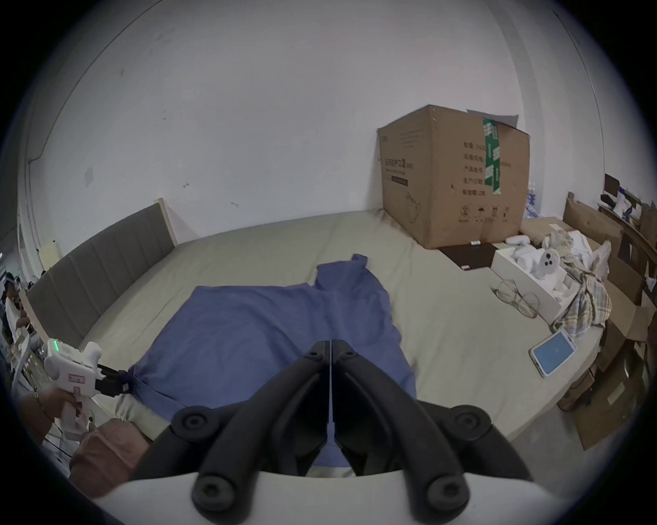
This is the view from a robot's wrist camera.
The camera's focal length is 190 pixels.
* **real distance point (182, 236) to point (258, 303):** 118.4 cm
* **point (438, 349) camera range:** 30.1 cm
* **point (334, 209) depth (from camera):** 117.1 cm
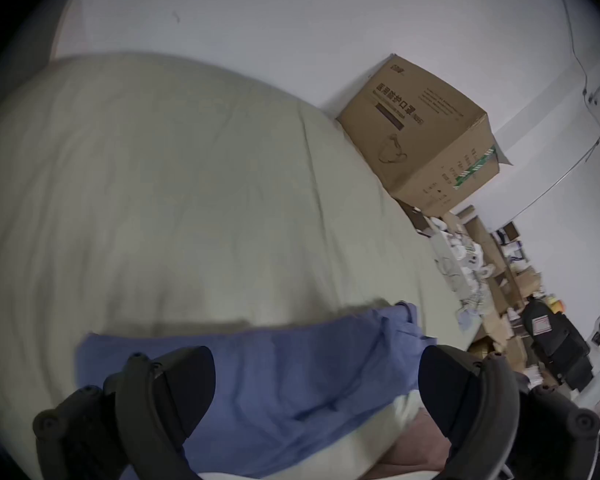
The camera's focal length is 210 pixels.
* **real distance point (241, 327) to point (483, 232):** 186.7 cm
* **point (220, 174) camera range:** 29.3 cm
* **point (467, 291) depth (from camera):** 58.6 cm
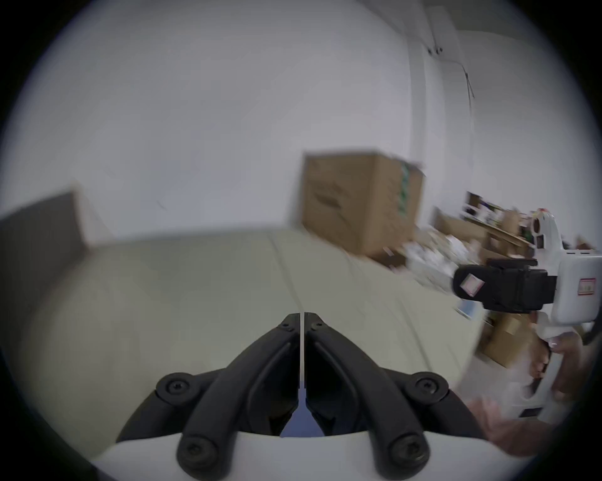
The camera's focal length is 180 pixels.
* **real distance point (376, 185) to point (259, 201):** 70.3 cm
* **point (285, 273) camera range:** 63.3 cm
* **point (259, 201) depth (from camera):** 109.3 cm
